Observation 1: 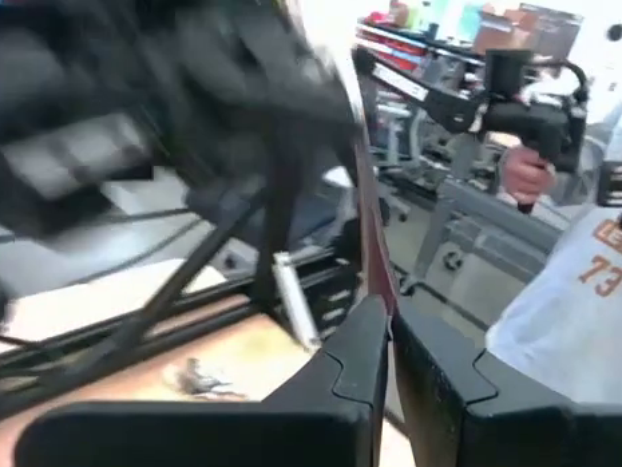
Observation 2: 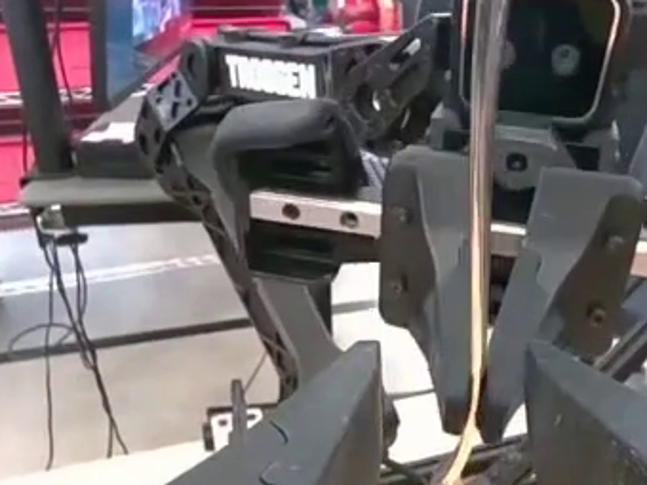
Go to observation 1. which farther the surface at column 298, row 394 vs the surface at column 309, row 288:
the surface at column 309, row 288
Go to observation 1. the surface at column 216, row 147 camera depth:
186 millimeters
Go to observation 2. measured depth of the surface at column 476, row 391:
124 millimeters
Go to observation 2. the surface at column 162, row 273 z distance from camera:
2615 millimeters
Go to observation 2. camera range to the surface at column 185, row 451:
620 millimeters
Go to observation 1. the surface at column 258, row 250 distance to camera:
624 millimeters
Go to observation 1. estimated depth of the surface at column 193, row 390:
518 millimeters
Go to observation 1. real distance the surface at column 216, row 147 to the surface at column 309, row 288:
544 millimeters
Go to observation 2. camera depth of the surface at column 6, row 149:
2012 millimeters
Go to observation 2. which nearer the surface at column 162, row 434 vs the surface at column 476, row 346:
the surface at column 476, row 346
